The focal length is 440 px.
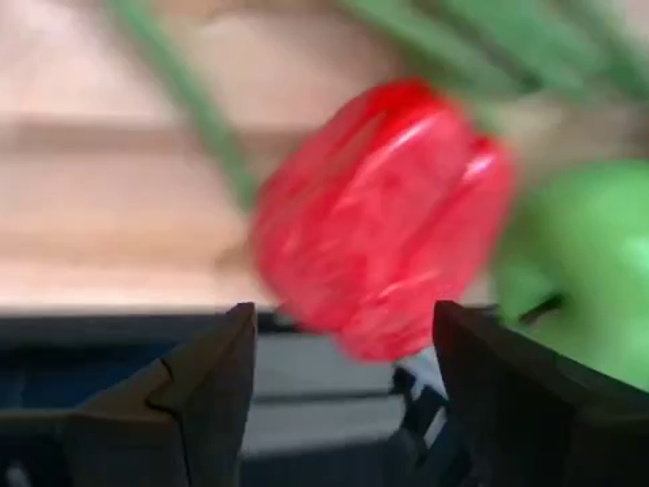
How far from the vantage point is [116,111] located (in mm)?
141

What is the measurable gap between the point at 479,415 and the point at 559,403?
0.083ft

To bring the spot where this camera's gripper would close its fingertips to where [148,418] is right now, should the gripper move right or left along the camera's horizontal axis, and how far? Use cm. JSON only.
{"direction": "left", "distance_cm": 2.8}

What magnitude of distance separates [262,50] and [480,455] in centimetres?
12.3

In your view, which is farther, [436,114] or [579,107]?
[579,107]

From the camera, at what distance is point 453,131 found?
122mm

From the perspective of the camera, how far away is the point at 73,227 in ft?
0.553

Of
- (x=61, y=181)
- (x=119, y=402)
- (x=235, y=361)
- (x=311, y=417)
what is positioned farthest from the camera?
(x=311, y=417)

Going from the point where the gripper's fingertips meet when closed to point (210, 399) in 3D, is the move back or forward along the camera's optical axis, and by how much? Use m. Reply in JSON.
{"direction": "back", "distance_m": 0.040}

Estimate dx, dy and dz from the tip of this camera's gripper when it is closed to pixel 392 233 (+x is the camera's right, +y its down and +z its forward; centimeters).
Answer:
(1.3, -2.1, 2.1)

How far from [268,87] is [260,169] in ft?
0.103

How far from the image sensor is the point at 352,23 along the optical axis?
134mm

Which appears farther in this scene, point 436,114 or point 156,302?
point 156,302

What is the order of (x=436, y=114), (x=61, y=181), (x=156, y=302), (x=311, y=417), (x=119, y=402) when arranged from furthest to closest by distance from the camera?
(x=311, y=417) → (x=156, y=302) → (x=61, y=181) → (x=436, y=114) → (x=119, y=402)

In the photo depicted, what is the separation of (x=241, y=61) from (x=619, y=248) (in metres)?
0.131

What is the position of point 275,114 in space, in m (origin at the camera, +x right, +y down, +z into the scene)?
(-0.017, -0.044, 0.150)

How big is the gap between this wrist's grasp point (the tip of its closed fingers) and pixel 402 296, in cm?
3.7

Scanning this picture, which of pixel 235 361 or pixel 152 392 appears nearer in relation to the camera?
pixel 152 392

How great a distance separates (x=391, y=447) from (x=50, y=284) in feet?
6.142

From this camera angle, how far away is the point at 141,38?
128 millimetres

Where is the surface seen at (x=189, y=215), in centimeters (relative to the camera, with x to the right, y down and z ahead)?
(-5.3, -1.1, 17.2)

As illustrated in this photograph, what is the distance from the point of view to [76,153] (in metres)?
0.149

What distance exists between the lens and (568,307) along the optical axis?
0.500ft

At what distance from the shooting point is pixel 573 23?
141 millimetres

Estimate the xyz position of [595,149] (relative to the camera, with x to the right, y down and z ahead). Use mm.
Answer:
(108, -38, 178)

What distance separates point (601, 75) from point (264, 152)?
117 millimetres

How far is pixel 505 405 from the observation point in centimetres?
7.5
